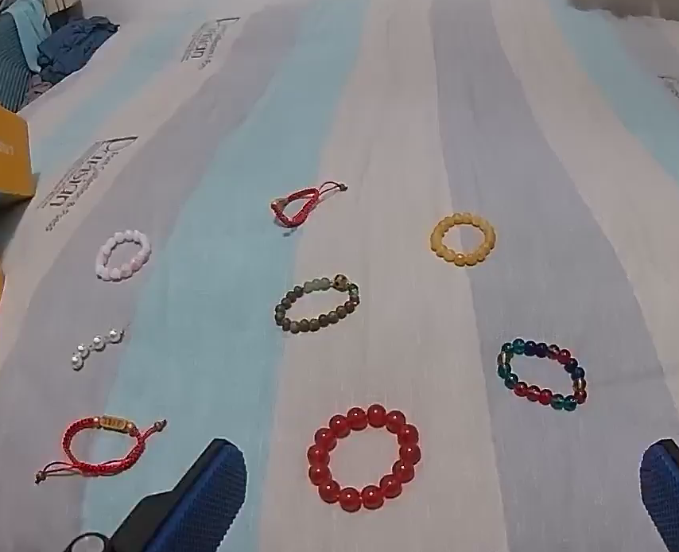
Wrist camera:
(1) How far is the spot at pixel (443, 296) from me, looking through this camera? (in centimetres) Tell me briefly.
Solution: Around 39.8cm.
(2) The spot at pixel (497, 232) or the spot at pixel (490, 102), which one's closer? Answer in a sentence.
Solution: The spot at pixel (497, 232) is closer to the camera.
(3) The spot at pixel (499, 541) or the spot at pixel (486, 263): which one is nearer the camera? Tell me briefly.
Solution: The spot at pixel (499, 541).
